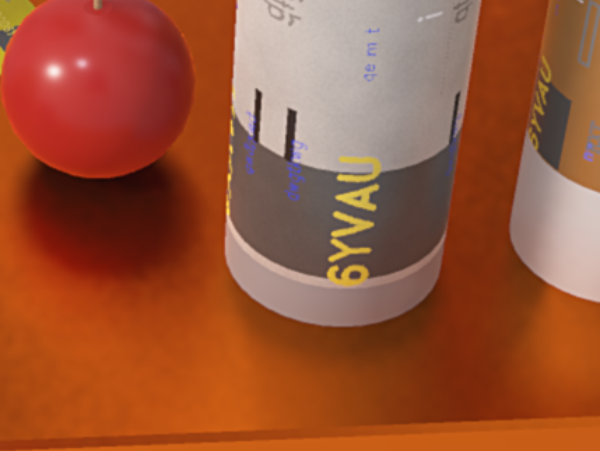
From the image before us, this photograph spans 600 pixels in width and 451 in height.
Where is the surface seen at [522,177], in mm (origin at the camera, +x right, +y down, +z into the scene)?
(67, -15, 546)

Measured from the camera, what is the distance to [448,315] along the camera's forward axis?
20.99 inches

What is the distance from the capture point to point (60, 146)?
1.779 ft

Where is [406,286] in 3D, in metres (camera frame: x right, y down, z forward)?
(0.031, 0.018, 0.526)

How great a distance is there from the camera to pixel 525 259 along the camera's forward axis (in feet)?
1.81

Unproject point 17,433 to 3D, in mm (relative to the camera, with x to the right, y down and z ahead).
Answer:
(-77, 56, 486)

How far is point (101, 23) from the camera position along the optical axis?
1.769 feet

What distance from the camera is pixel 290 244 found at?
51.0 cm

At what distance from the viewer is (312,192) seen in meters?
0.50

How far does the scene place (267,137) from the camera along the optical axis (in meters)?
0.49

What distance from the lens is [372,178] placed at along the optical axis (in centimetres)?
49.1

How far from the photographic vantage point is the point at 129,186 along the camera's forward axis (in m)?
0.57
